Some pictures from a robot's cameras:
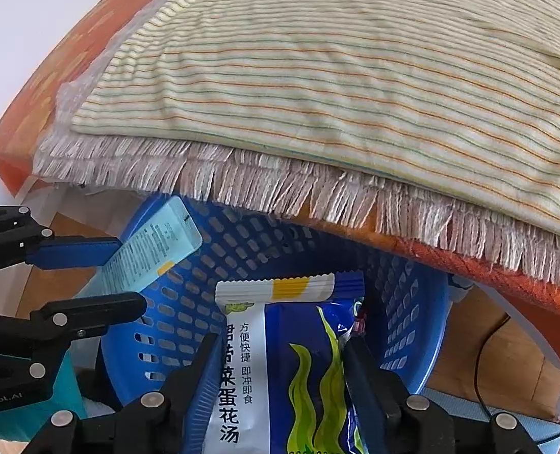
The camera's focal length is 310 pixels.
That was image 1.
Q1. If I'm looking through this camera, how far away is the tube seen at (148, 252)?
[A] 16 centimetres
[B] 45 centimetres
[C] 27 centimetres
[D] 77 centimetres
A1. [A] 16 centimetres

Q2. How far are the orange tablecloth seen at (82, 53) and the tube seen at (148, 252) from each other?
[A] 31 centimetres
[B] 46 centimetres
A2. [B] 46 centimetres

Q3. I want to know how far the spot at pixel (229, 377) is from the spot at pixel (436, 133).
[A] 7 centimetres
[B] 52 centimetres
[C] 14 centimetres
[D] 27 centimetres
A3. [C] 14 centimetres

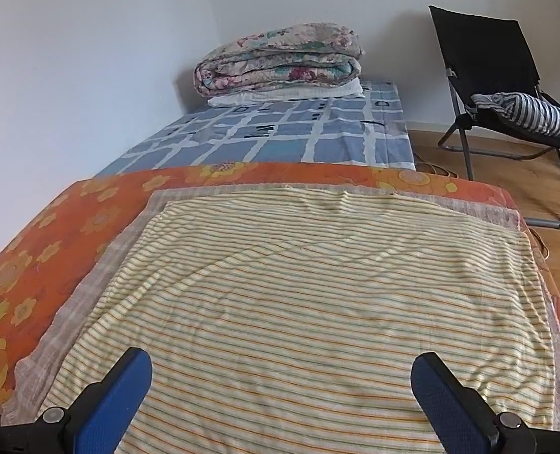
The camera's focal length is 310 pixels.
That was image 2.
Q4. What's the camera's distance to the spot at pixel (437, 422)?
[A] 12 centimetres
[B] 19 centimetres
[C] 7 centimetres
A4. [C] 7 centimetres

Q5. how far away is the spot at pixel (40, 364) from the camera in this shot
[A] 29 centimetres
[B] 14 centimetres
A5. [A] 29 centimetres

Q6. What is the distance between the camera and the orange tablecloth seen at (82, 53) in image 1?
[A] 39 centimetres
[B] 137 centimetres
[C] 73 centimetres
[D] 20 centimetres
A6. [A] 39 centimetres

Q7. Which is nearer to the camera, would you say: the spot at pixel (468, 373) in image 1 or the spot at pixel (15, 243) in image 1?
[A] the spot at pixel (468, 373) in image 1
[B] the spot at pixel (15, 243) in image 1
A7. [B] the spot at pixel (15, 243) in image 1

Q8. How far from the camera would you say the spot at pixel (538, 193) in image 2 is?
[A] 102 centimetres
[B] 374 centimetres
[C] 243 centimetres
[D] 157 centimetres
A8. [A] 102 centimetres

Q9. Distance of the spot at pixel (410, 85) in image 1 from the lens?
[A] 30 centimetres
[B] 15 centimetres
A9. [B] 15 centimetres

